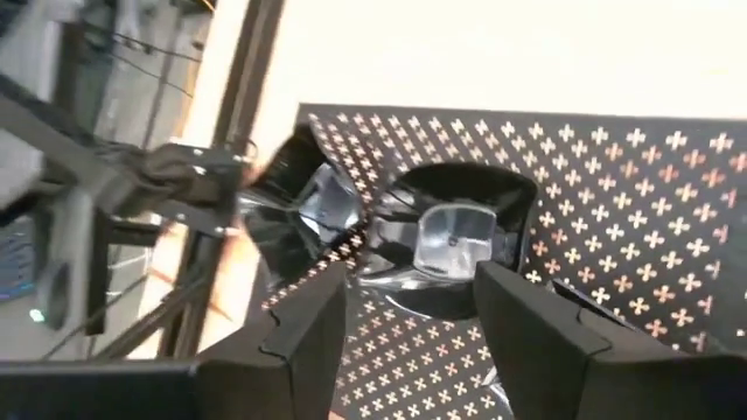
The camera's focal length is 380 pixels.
TCP lateral offset to the corner plate at pixel (x=298, y=210)	Left by 7 centimetres.
forward distance from the fingertips along the tool axis to the corner plate at pixel (x=298, y=210)	18 centimetres.
